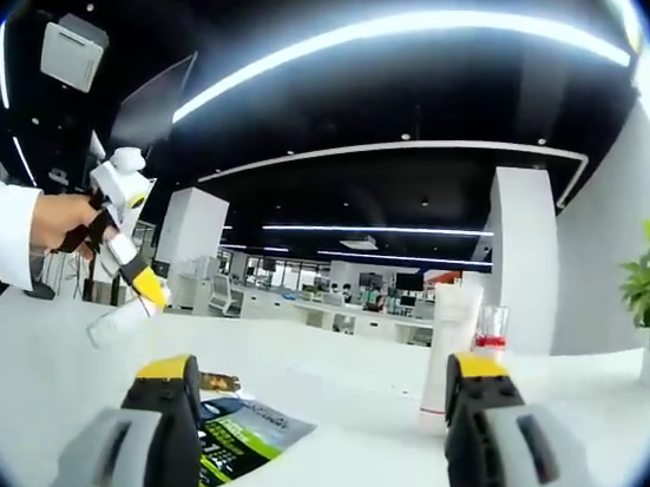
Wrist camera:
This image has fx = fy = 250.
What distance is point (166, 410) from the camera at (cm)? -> Point (166, 410) is at a depth of 5.4 cm.
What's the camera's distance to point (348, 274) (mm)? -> Point (348, 274) has a depth from the camera of 5046 mm.
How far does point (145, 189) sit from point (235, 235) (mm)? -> A string stretched from point (235, 235) to point (145, 189) would measure 5778 mm.
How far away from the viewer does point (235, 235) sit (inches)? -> Point (235, 235) is at a depth of 223.3 in.
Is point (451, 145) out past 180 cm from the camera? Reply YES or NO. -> YES.
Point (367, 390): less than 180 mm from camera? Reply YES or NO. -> NO.
